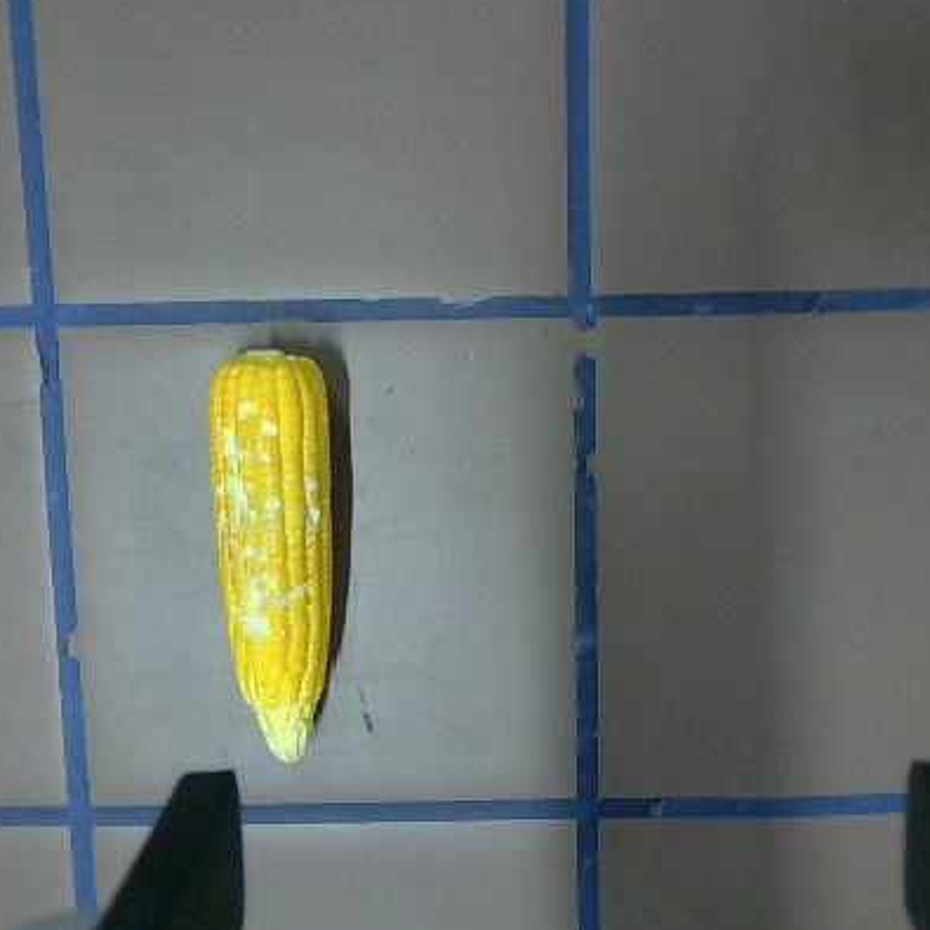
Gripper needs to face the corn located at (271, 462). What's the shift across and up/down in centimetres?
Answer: About 9.8 cm left and 0.2 cm up.
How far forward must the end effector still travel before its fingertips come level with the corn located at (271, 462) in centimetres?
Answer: Around 28.9 cm to go.
